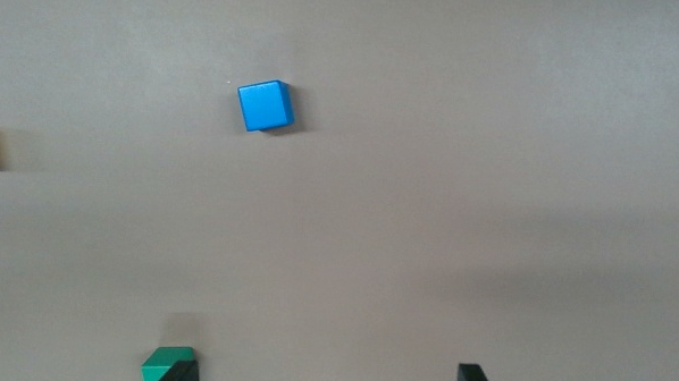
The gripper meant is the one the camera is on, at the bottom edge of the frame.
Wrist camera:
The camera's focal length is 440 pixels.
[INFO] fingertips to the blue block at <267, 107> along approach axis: 34.7 cm
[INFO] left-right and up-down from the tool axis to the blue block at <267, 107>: left: 9.2 cm, up: 14.2 cm
